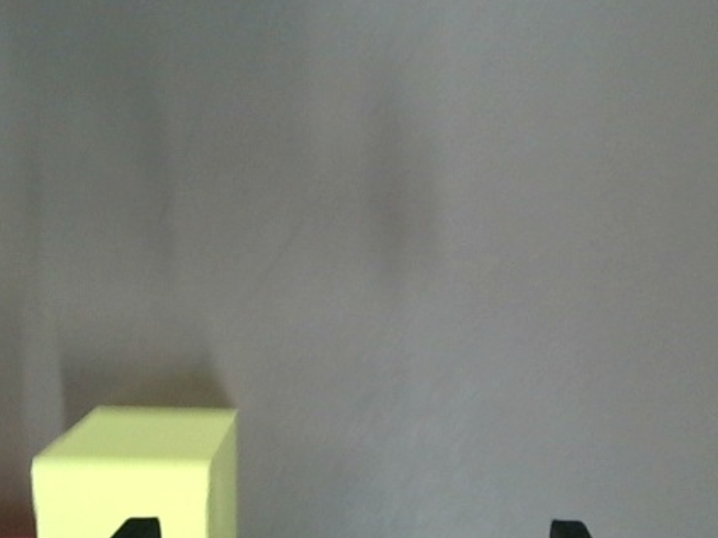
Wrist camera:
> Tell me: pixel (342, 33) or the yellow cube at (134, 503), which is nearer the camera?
The yellow cube at (134, 503).
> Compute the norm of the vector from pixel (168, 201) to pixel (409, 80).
About 110 millimetres.
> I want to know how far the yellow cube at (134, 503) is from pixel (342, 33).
About 193 millimetres.
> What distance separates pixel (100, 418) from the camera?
About 267 millimetres.
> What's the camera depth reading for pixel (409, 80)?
About 275 millimetres.
